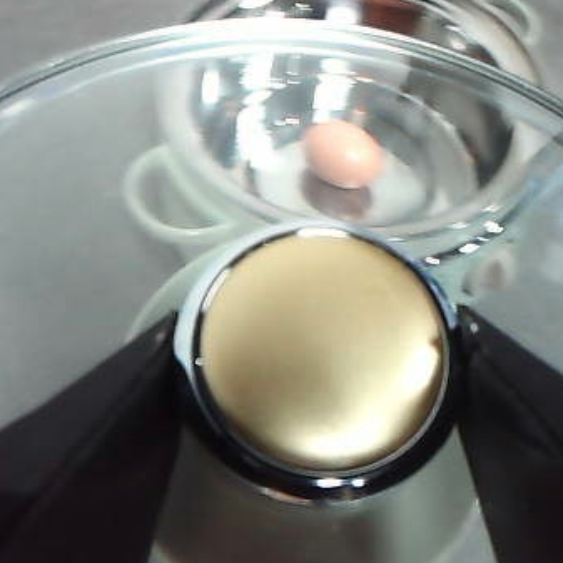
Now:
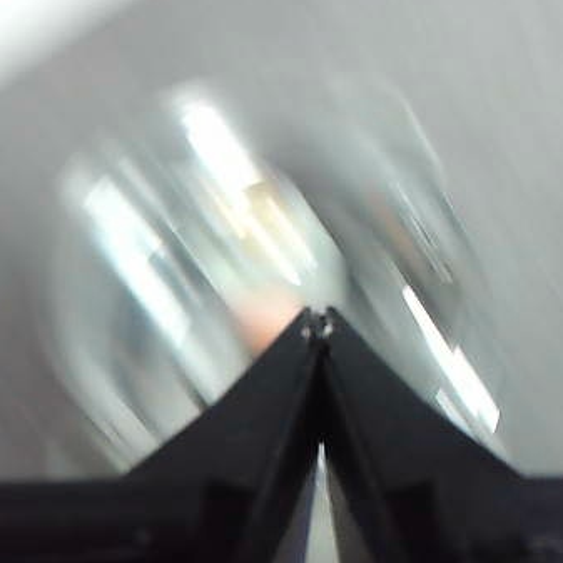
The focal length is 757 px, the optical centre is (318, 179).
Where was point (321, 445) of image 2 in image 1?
on the gripper
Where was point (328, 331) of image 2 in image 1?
on the gripper
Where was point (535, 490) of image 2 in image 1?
on the gripper
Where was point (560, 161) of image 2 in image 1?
out of view
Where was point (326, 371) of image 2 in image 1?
on the gripper
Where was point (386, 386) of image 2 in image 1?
on the gripper
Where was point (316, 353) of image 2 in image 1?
on the gripper
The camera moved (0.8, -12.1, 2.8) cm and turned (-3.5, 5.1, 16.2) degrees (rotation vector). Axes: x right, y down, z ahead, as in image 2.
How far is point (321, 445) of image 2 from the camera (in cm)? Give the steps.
In image 1: it moves with the camera, so can't triangulate
Depth ≈ 11.7 cm
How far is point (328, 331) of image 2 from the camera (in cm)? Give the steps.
In image 1: it moves with the camera, so can't triangulate
Depth ≈ 11.7 cm
